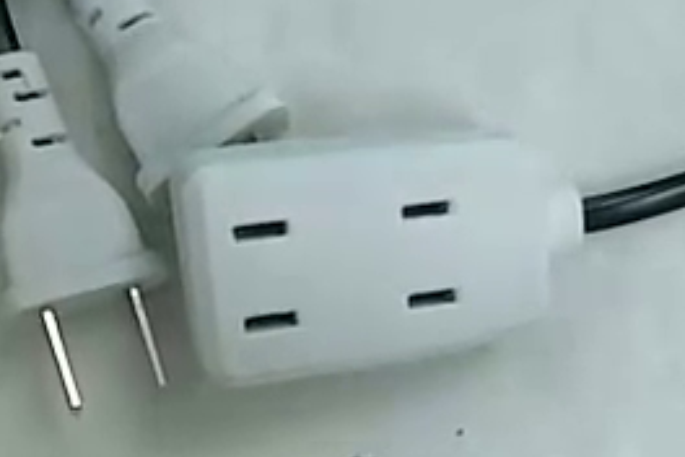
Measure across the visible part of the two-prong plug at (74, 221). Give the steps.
True span: about 2.0 cm
Endpoints: (5, 263), (119, 195)
Span in the image = sqrt((119 - 5)^2 + (263 - 195)^2) = 133 px
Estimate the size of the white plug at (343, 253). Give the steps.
True span: about 5.8 cm
Endpoints: (183, 273), (580, 225)
Span in the image = sqrt((580 - 183)^2 + (273 - 225)^2) = 400 px
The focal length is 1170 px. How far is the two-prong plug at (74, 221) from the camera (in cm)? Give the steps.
Depth = focal length * true span / span in the image = 1170 * 2.0 / 133 = 17.6 cm
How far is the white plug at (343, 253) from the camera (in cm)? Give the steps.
Depth = focal length * true span / span in the image = 1170 * 5.8 / 400 = 17.0 cm
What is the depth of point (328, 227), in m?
0.15
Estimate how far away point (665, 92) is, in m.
0.18
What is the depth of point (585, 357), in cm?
18.3
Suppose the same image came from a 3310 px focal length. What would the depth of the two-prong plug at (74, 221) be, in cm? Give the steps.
Depth = focal length * true span / span in the image = 3310 * 2.0 / 133 = 49.8 cm
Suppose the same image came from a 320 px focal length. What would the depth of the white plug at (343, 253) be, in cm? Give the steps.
Depth = focal length * true span / span in the image = 320 * 5.8 / 400 = 4.6 cm
